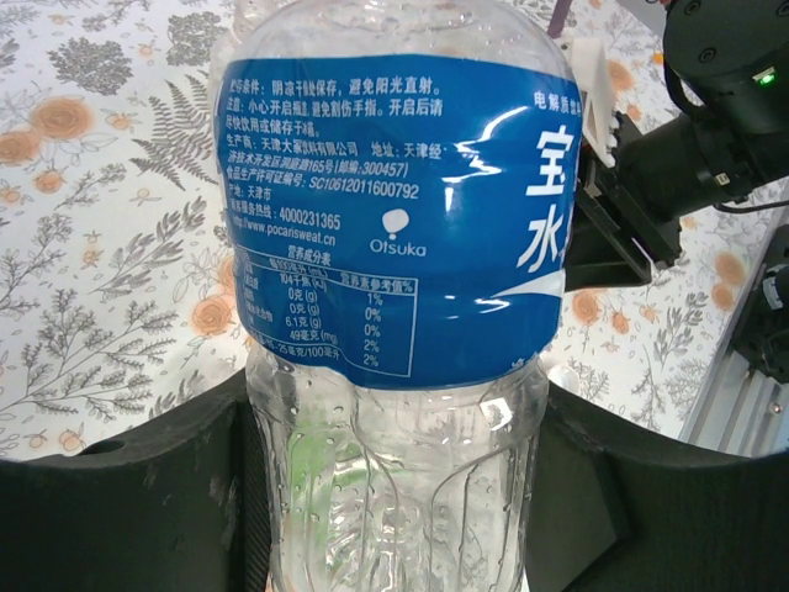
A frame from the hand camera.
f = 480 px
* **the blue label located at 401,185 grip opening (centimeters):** 6
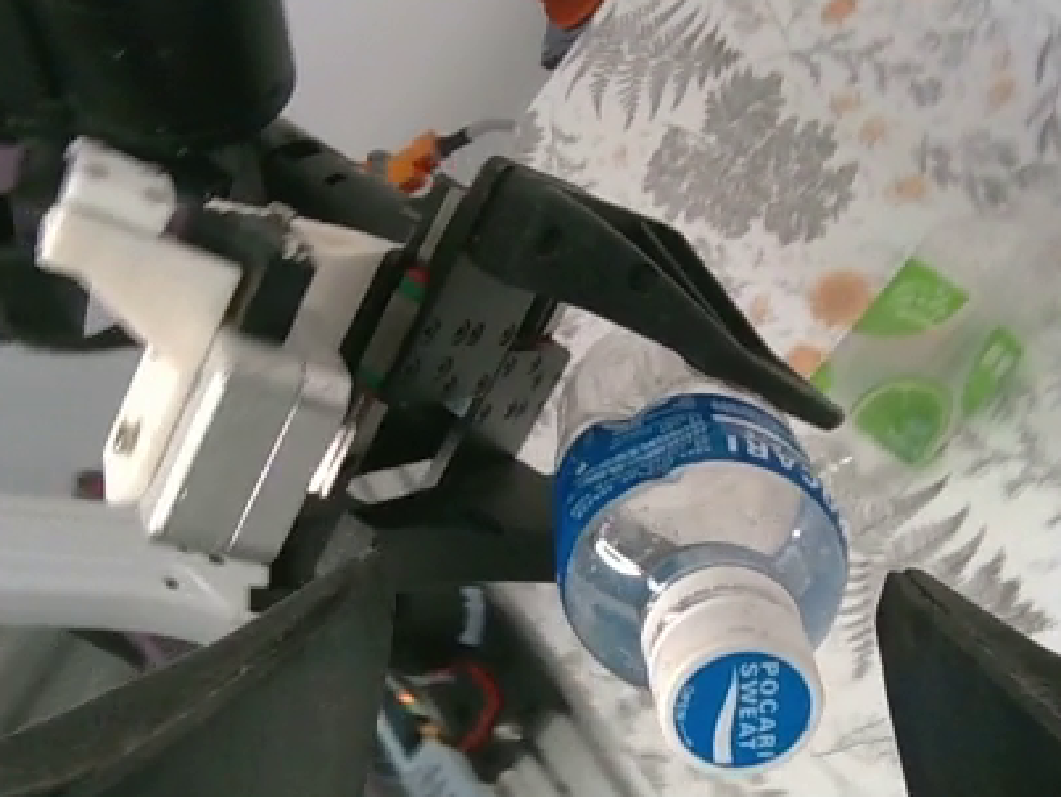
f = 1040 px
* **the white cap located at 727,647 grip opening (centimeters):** 3
